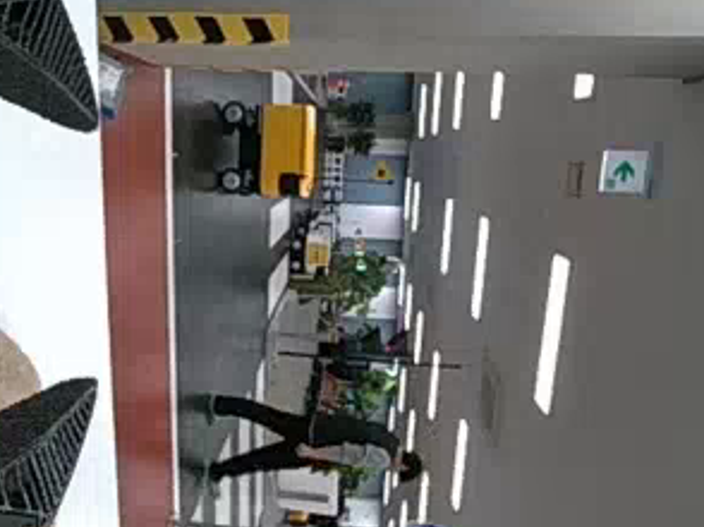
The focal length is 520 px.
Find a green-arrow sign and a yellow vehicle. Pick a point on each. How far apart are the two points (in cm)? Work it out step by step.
Green-arrow sign: at (626, 171), depth ≈ 277.0 cm
Yellow vehicle: at (276, 128), depth ≈ 405.6 cm
Offset in the image plane ≈ 201.1 cm
Depth offset = 405.6 - 277.0 = 128.6 cm
Straight-line distance = sqrt(offset in the image plane^2 + depth offset^2) = sqrt(201.1^2 + 128.6^2) = 238.7 cm
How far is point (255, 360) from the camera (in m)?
6.130
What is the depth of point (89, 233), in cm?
56.6
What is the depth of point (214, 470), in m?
4.459
